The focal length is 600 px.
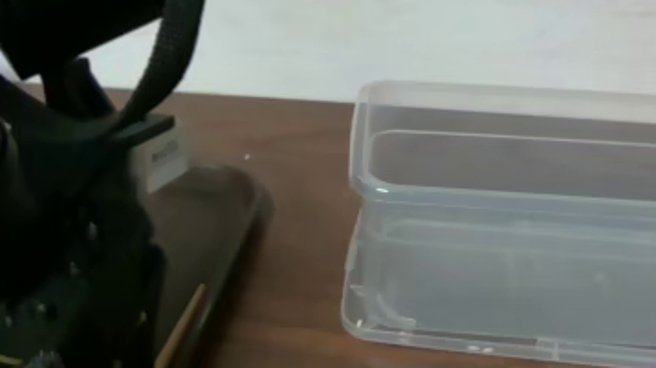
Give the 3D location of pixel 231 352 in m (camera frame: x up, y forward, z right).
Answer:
(-0.090, 0.321, -0.051)

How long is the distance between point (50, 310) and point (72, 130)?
5.5 centimetres

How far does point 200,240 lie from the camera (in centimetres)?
40.5

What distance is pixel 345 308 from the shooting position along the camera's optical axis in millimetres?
344

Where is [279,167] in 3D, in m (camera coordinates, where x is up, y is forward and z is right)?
(0.013, 0.494, -0.039)

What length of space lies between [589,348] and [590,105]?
149mm

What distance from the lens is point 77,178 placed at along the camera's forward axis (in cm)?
20.6

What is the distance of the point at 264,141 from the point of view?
0.534 meters

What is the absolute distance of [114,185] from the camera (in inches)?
8.47

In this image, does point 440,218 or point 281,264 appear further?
point 281,264

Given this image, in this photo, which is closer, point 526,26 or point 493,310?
point 493,310

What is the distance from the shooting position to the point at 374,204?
0.291 m

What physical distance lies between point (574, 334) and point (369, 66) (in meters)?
0.343

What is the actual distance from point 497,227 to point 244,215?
200 mm

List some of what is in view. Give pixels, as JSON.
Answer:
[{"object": "clear tub", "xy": [614, 242]}]

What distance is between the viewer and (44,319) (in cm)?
18.2

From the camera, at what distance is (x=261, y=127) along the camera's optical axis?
1.837ft

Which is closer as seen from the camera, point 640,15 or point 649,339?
point 649,339
